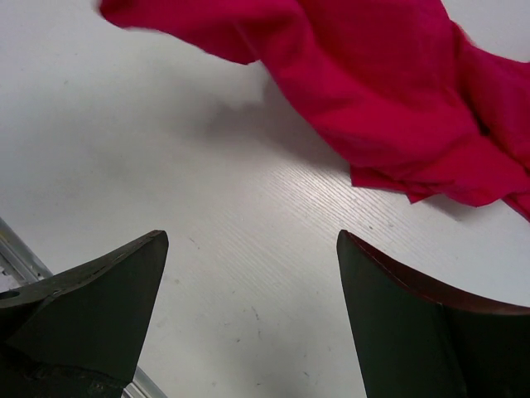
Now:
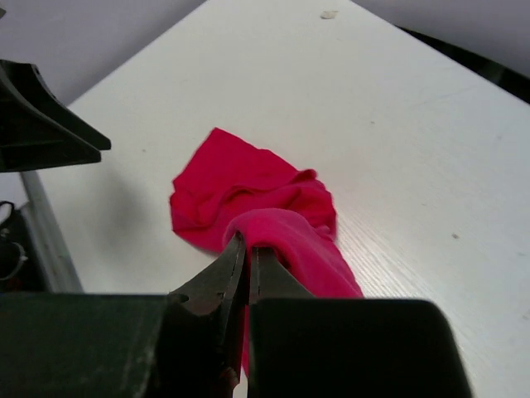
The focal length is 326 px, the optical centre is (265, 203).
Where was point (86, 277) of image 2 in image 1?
out of view
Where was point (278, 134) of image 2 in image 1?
out of view
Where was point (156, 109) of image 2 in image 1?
out of view
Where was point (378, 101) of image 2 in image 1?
out of view
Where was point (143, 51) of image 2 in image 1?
out of view
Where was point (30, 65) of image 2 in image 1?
out of view
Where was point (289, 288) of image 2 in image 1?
on the gripper
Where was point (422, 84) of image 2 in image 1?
out of view
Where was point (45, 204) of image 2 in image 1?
out of view
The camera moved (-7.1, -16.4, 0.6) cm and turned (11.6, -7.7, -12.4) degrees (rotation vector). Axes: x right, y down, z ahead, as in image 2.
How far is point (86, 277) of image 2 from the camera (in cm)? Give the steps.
Same point in image 1: out of view, so can't triangulate
Depth by eye: about 53.4 cm
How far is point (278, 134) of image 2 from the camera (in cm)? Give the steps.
Same point in image 1: out of view, so can't triangulate
Depth by eye: about 54.7 cm
